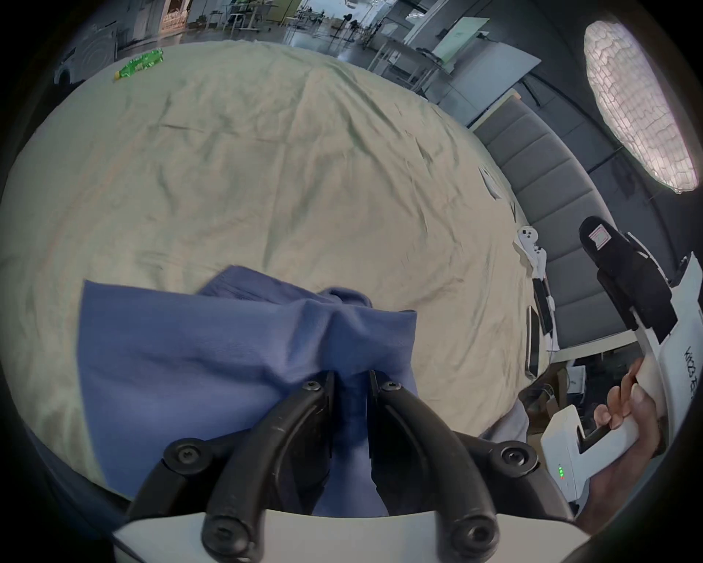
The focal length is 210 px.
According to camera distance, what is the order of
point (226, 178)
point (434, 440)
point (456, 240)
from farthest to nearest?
point (456, 240) → point (226, 178) → point (434, 440)

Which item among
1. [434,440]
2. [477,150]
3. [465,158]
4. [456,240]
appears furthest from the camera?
[477,150]

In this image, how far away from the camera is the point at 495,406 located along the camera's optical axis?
22.7cm

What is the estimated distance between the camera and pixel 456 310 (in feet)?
0.794

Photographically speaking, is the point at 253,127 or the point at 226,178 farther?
the point at 253,127

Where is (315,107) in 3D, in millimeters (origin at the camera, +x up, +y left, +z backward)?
(293, 60, -267)

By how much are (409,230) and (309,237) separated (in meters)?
0.132

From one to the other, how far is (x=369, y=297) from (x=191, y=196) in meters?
0.192

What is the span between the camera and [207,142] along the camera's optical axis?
0.163 meters

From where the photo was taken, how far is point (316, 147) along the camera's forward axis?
229mm

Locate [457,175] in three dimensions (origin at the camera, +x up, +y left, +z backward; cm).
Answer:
(25.1, -24.7, -40.6)

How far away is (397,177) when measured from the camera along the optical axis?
0.280 metres

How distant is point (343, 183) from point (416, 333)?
186mm

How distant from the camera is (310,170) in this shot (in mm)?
211

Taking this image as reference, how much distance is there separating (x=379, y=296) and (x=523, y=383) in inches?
14.70

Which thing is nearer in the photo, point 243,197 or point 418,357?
point 243,197

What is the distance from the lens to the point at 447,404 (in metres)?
0.190

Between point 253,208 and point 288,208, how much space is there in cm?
3.3

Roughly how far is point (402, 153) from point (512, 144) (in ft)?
2.620

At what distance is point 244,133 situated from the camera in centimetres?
18.8

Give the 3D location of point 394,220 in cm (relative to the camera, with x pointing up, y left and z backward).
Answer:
(7.5, -5.2, -24.3)

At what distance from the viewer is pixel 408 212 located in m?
0.262

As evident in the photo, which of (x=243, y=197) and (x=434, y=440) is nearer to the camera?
(x=434, y=440)
